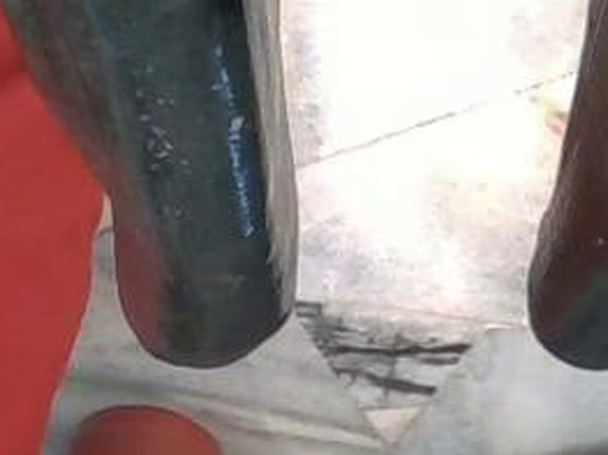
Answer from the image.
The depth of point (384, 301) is 951 millimetres.
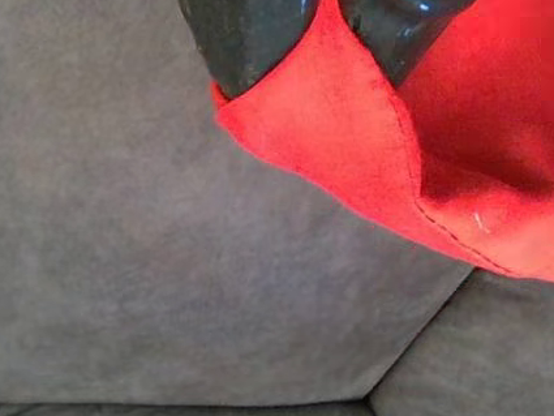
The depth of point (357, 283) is 498 millimetres.
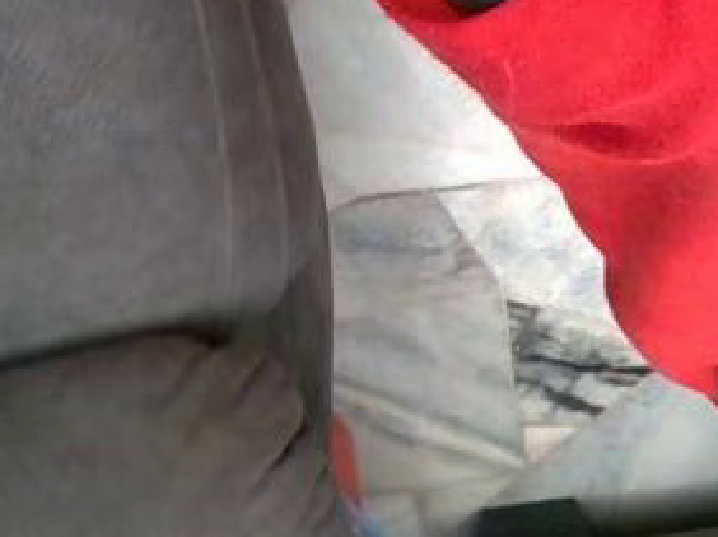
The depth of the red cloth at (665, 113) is 77 millimetres.
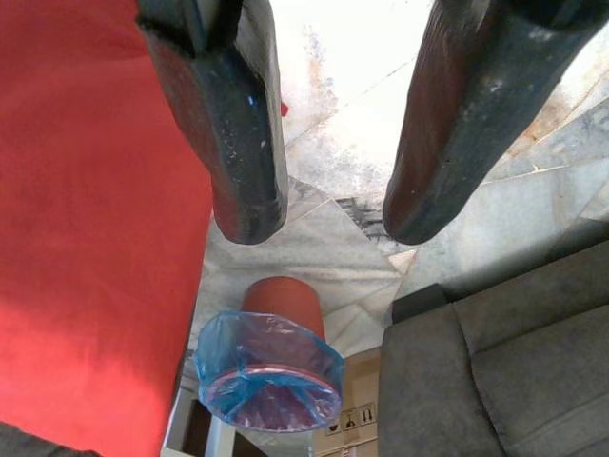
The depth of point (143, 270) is 296 millimetres.
